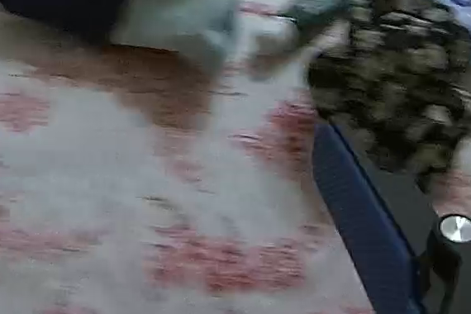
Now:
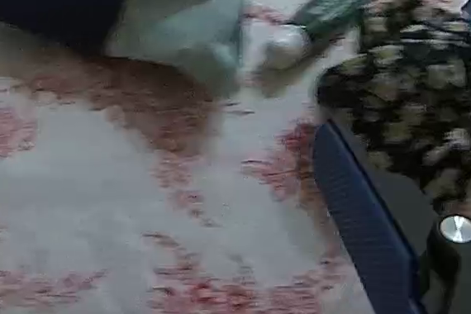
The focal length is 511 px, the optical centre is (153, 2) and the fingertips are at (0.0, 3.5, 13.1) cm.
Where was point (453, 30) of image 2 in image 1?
[432, 18]
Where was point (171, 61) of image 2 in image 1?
[169, 47]
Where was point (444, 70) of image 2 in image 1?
[422, 54]
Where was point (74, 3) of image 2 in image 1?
[84, 0]
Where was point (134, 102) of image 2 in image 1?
[138, 85]
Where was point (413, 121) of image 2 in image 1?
[395, 101]
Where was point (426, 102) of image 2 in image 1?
[407, 82]
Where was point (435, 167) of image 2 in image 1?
[417, 142]
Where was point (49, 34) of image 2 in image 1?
[63, 26]
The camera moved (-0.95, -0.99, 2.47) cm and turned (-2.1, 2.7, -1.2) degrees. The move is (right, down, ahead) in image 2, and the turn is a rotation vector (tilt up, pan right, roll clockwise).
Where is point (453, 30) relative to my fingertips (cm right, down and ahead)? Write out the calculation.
In image 1: (432, 18)
Lens distortion: too large to triangulate
Depth by eye ≈ 16.3 cm
Right of the camera ≈ 10.9 cm
Down from the camera ≈ 1.0 cm
Offset = (right, down, depth) - fingertips = (10.9, 1.0, 16.3) - (0.0, 3.5, 13.1) = (10.9, -2.5, 3.2) cm
Between the fingers? no
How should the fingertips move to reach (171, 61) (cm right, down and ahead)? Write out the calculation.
In image 1: (169, 47)
Lens distortion: small
Corrected for the turn = (169, 47) rotated by (2.1, -2.7, 1.2) degrees = (144, 28)
Shift in y = 28 - 61 = -33 px
Pixels from centre = 28 - 2 = 26 px
Depth = (focal length · move down - pixels from centre · move ahead) / shift = (511 · (-0.99) - 26 · 2.47) / (-33) = (-505.89 - 64.22) / (-33) = -570.11 / (-33) = 17.3 cm
Right of the camera = (x - centre x) · depth / focal length = (171 - 153) · 17.3 / 511 = 0.6 cm
Down from the camera = (y - centre y) · depth / focal length = (61 - 2) · 17.3 / 511 = 2.0 cm
Offset = (right, down, depth) - fingertips = (0.6, 2.0, 17.3) - (0.0, 3.5, 13.1) = (0.6, -1.5, 4.2) cm
Between the fingers? no
